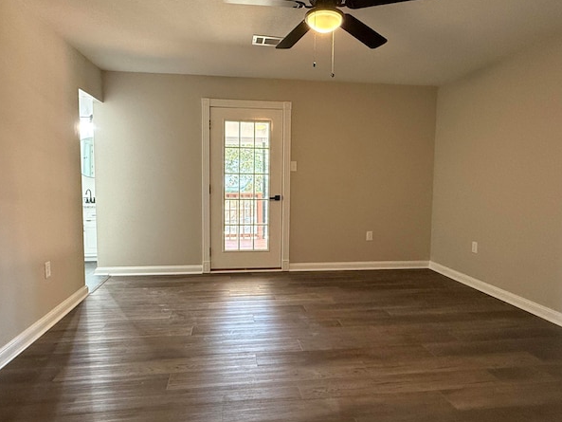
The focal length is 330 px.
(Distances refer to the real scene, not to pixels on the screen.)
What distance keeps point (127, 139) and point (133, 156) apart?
21 centimetres

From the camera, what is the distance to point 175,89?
3.89 metres

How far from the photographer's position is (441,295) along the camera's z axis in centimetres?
344

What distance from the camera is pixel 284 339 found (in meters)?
2.41

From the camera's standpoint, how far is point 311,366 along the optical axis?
6.80 ft

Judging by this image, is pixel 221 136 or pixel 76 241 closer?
pixel 76 241

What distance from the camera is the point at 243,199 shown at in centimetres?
414

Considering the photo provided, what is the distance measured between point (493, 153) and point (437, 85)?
1348mm

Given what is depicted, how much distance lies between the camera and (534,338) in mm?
2519

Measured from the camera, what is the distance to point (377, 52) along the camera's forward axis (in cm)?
316

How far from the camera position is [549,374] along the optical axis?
2039 millimetres

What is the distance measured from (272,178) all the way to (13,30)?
273cm

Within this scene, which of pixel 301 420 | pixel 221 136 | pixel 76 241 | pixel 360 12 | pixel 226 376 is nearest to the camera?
pixel 301 420

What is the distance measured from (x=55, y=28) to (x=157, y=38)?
81cm

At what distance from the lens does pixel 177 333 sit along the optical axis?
8.16ft

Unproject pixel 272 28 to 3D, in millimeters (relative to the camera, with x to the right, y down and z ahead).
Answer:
(-71, -1503, 2681)

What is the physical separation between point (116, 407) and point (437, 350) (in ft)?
6.67

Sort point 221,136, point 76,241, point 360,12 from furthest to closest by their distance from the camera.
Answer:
point 221,136 → point 76,241 → point 360,12

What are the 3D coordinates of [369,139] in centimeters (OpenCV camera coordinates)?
(116, -94, 433)

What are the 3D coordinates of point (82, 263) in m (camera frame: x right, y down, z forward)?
(-1.98, 0.52, 3.24)

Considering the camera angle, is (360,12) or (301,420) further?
(360,12)

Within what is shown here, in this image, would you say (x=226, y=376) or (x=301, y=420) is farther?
(x=226, y=376)

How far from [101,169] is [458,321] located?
4032mm
